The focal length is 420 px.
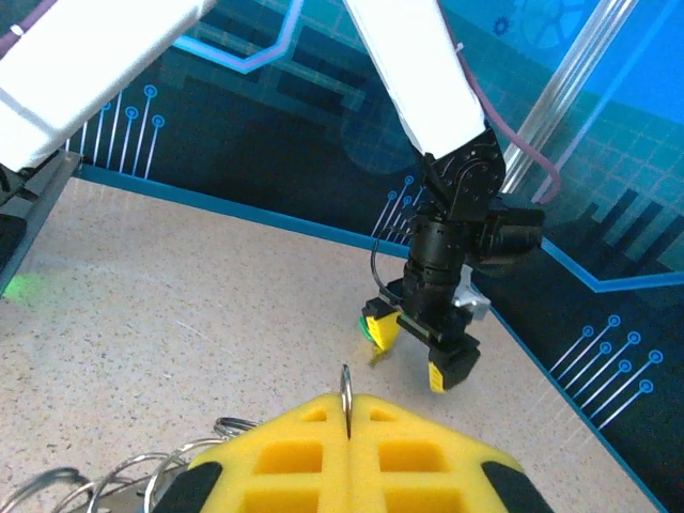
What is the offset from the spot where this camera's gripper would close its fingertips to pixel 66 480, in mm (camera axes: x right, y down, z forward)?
(-178, 106, 172)

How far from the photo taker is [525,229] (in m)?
0.408

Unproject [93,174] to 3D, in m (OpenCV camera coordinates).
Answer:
(-0.369, -0.127, 0.612)

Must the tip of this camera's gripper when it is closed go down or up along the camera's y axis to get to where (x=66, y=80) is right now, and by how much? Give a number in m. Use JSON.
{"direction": "up", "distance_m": 0.153}

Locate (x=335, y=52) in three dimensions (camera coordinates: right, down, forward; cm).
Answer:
(-1.3, -32.2, 64.4)

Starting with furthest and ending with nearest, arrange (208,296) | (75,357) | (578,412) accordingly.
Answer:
(578,412)
(208,296)
(75,357)

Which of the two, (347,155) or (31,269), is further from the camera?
(347,155)

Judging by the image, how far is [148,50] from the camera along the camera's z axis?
10.64 inches

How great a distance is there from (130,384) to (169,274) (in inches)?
6.45

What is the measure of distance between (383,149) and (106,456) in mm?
626

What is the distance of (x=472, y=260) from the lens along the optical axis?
42.2 cm

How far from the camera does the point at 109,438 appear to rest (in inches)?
11.77

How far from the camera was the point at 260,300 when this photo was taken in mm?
510

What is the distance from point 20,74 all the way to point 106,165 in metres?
0.405

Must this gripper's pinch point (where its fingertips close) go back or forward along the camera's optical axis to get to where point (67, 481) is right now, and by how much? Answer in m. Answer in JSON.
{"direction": "forward", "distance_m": 0.172}

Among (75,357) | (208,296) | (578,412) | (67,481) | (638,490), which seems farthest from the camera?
(578,412)

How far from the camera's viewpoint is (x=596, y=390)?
629 mm

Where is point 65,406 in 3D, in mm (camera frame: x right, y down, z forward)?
(-204, 107, 304)

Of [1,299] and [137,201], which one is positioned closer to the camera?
[1,299]

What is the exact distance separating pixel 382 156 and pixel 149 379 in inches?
21.97

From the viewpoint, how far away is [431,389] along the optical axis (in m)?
0.506

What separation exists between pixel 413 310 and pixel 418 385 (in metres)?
0.120

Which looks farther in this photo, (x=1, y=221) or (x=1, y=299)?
(x=1, y=221)

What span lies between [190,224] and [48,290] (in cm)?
22.5

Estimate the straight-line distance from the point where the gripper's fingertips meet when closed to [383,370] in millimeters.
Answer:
419

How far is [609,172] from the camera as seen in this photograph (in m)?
0.684

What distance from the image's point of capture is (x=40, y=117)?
0.918ft
